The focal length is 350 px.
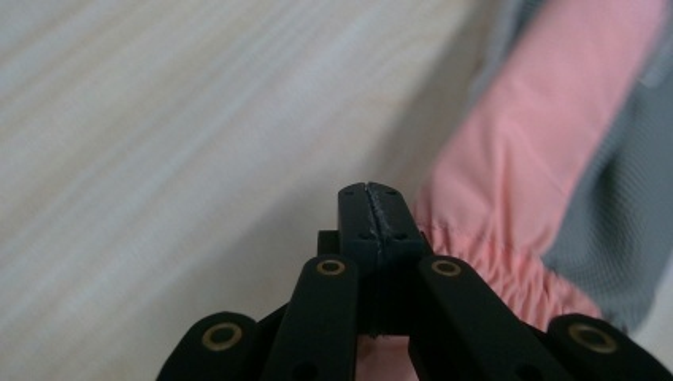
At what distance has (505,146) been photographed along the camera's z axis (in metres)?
0.122

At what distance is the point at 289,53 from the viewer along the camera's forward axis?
0.145 metres

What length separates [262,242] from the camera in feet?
0.428

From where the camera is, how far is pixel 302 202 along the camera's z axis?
5.29 inches

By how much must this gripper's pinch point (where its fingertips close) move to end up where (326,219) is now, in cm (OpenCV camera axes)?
(-1.4, 0.4, 2.1)

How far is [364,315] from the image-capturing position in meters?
0.082

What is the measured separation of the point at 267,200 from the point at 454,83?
94 millimetres

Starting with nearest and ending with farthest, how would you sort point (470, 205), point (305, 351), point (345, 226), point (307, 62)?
point (305, 351) < point (345, 226) < point (470, 205) < point (307, 62)

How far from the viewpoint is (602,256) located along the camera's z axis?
0.423ft

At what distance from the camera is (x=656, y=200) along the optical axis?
13.3 centimetres

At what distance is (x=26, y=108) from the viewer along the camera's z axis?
0.434ft

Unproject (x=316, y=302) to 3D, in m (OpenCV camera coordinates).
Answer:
(-0.004, 0.020, 0.063)

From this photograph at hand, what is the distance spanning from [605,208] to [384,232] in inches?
4.15

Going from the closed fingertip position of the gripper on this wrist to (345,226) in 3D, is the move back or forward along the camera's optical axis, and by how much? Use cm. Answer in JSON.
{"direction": "back", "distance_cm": 2.7}

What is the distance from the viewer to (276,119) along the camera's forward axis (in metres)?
0.140

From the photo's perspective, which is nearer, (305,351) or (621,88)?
(305,351)

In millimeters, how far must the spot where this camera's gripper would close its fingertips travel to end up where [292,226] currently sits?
33

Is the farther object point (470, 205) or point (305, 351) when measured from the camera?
point (470, 205)

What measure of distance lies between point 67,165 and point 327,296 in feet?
0.405

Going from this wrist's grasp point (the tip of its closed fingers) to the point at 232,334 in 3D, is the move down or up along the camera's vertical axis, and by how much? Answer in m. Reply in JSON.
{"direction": "down", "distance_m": 0.017}

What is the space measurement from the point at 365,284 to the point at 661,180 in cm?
13.6

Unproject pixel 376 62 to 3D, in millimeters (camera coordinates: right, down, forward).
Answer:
(17, -55, 148)

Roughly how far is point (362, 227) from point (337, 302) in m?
0.026

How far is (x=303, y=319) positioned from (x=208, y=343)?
0.052ft

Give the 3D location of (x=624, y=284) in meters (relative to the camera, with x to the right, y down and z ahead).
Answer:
(0.106, 0.035, 0.126)

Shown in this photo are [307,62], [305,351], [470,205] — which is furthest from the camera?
[307,62]
